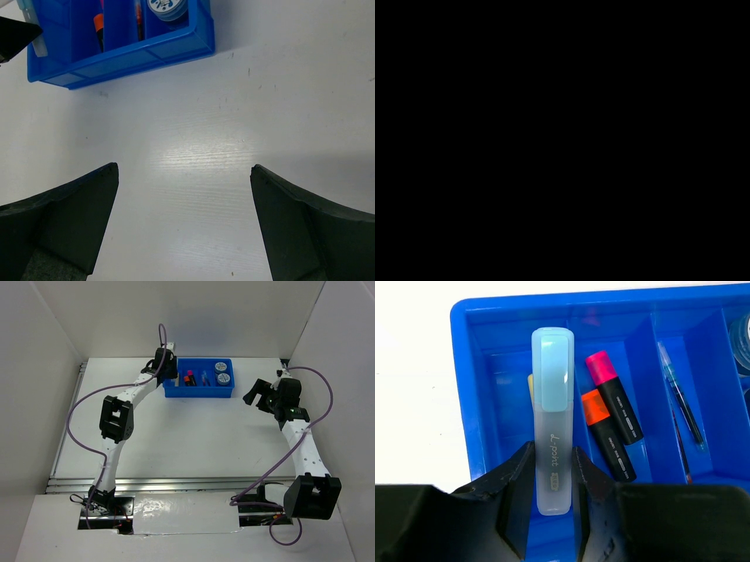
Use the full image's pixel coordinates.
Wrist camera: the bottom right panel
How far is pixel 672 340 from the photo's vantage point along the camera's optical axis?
0.283 m

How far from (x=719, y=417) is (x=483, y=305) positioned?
10.26 inches

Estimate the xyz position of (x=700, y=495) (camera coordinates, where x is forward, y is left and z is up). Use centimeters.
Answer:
(3.3, -2.0, -1.0)

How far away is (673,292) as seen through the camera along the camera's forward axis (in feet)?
0.645

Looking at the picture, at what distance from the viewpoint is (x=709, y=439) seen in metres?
0.272

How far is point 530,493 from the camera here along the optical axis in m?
0.125

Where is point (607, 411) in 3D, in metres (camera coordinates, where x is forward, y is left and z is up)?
(0.244, -0.048, 0.013)

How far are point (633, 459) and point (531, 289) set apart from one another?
0.227 m

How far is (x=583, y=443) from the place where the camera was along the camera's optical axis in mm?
199

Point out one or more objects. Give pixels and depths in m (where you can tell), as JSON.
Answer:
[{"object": "thin blue pen", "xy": [681, 404], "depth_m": 0.270}, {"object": "light blue highlighter", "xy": [553, 427], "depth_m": 0.133}, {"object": "pink highlighter", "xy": [616, 400], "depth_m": 0.245}, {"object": "orange highlighter", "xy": [607, 436], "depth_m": 0.239}, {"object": "pale yellow highlighter", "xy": [530, 383]}]

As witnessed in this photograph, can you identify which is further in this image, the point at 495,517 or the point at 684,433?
the point at 684,433

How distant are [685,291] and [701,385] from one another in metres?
0.116

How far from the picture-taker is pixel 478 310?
0.167 metres

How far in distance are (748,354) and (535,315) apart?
0.681ft

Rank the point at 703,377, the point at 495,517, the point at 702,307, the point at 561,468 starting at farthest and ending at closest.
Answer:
the point at 703,377, the point at 702,307, the point at 561,468, the point at 495,517

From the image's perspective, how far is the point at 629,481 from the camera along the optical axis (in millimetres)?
239

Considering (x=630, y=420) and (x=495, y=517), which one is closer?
(x=495, y=517)

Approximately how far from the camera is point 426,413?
232 millimetres
